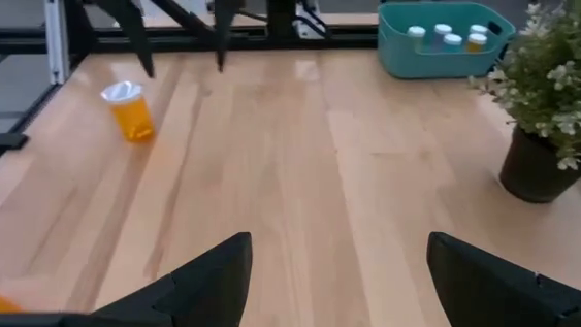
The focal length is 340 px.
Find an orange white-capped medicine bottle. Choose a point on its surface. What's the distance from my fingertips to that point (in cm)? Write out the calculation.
Where the fingertips would meet: pixel (338, 245), depth ≈ 10.9 cm
Orange white-capped medicine bottle: pixel (123, 94), depth ≈ 39.6 cm
Ahead = object depth − fingertip depth = 39.6 − 10.9 = 28.7 cm
Right of the fingertips ≈ -22.9 cm
Down from the fingertips ≈ -13.1 cm
Distance = √(ahead² + right² + down²) = √(28.7² + (-22.9)² + (-13.1)²) = 39.0 cm
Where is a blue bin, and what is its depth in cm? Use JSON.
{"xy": [427, 63], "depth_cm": 53.3}
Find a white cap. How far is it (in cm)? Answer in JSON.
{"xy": [442, 29], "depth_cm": 54.3}
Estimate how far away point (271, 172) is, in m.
0.400
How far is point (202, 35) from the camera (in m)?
0.609
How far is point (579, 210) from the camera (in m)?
0.367
